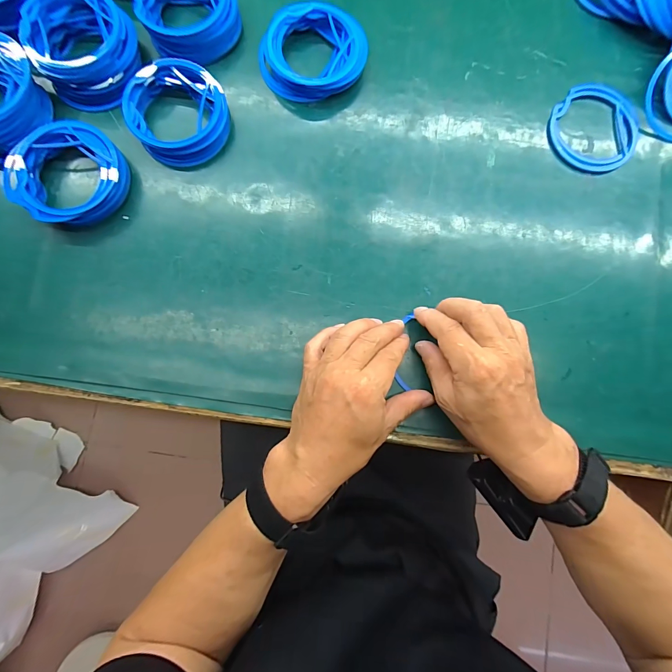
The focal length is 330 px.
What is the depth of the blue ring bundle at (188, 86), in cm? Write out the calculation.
Edges: (177, 58), (177, 169)
Real size ≈ 11.4 cm
Size in pixels = 169 − 58 = 111 px
Depth = focal length × real size ÷ size in pixels = 330 × 11.4 ÷ 111 = 33.9 cm
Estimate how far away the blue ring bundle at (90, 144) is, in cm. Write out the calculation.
Edges: (3, 173), (131, 173)
Real size ≈ 12.6 cm
Size in pixels = 131 − 3 = 128 px
Depth = focal length × real size ÷ size in pixels = 330 × 12.6 ÷ 128 = 32.5 cm
